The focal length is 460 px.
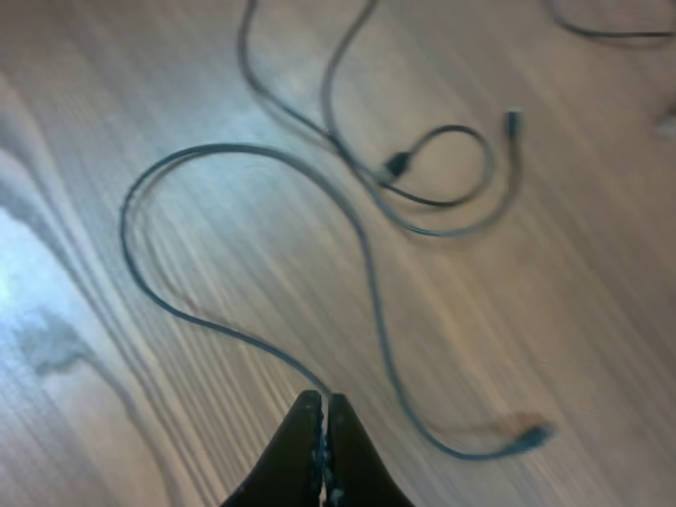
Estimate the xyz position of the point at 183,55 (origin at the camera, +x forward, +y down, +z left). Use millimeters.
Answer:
(355, -155, 121)

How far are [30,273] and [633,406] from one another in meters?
0.488

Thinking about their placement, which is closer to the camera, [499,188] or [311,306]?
[311,306]

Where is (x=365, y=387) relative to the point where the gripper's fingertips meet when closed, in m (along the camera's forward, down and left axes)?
(0.260, 0.070, -0.024)

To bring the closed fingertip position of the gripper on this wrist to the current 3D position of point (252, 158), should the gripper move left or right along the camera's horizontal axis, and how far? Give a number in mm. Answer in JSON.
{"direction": "left", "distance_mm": 64}

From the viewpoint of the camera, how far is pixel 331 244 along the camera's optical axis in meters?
0.359

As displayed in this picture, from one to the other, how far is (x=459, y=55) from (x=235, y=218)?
9.01 inches

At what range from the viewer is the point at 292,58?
36.5 cm

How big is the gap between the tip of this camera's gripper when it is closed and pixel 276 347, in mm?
261

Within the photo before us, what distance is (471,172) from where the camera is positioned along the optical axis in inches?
14.79

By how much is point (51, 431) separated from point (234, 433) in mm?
133

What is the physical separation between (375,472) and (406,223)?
31.3 cm

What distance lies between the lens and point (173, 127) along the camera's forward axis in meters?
0.351

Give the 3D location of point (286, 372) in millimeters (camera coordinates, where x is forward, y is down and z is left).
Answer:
(349, 91, 39)

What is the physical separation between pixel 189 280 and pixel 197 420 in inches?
4.13

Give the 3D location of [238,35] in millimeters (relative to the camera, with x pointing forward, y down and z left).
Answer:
(361, -173, 79)

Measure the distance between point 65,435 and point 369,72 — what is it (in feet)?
1.192

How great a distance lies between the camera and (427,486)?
355 millimetres

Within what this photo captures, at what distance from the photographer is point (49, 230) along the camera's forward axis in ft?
1.103

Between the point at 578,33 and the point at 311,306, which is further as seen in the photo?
the point at 578,33

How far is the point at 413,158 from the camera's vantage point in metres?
0.371

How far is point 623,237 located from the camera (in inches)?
15.26

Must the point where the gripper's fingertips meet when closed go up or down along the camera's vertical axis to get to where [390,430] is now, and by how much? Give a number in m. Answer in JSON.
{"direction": "down", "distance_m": 0.103}

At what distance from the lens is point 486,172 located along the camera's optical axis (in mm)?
377
